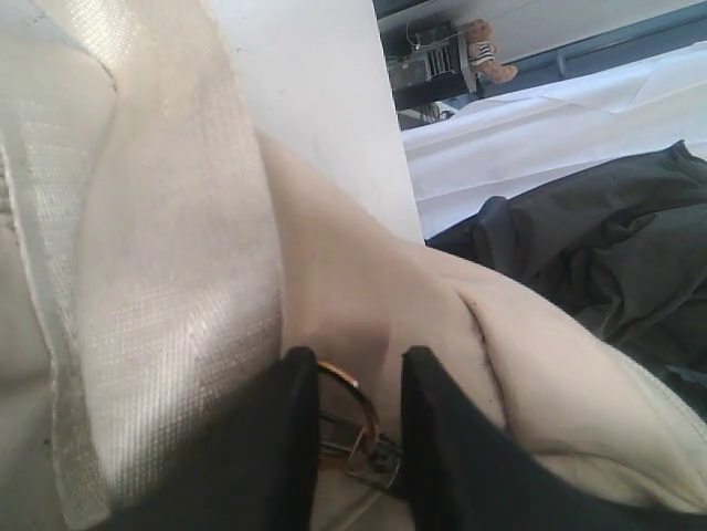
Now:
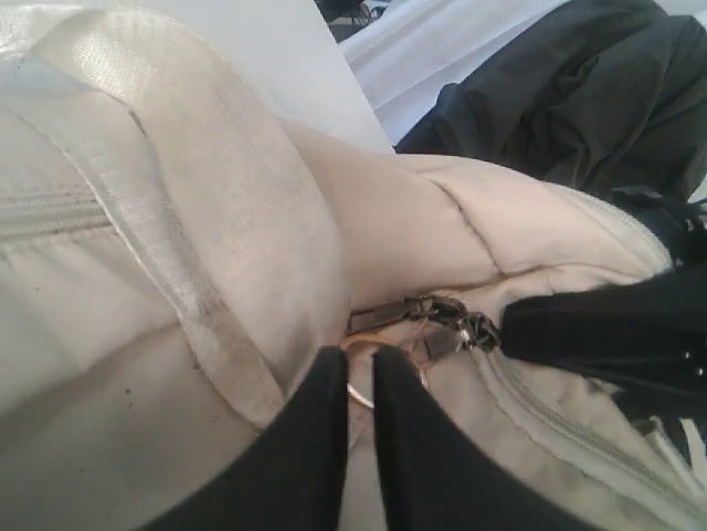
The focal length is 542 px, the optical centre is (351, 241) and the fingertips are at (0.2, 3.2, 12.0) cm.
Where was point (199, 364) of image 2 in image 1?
[49, 439]
